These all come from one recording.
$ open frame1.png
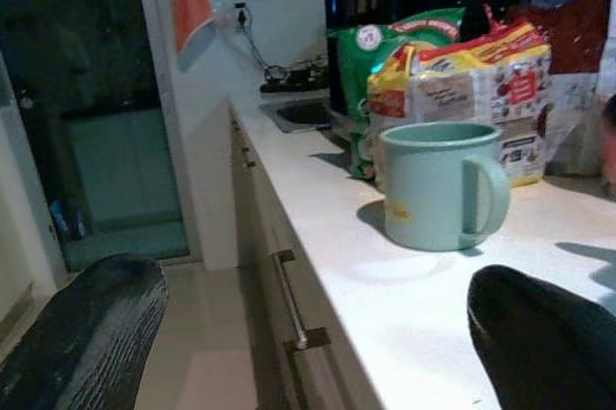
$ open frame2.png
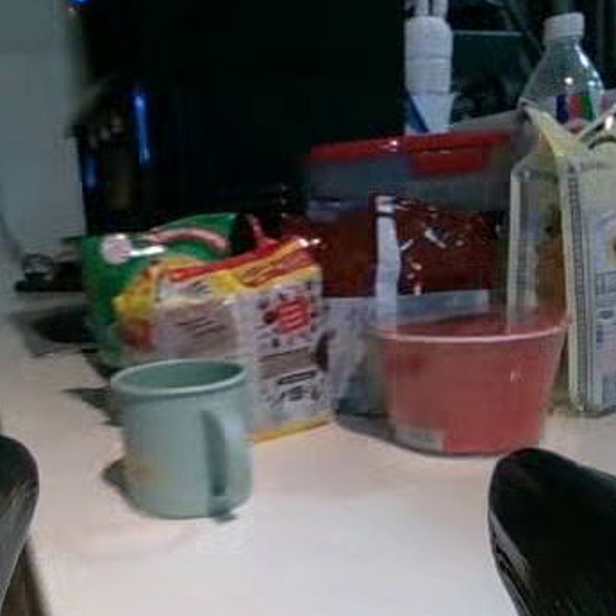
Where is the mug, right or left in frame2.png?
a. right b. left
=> b
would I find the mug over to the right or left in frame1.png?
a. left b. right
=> b
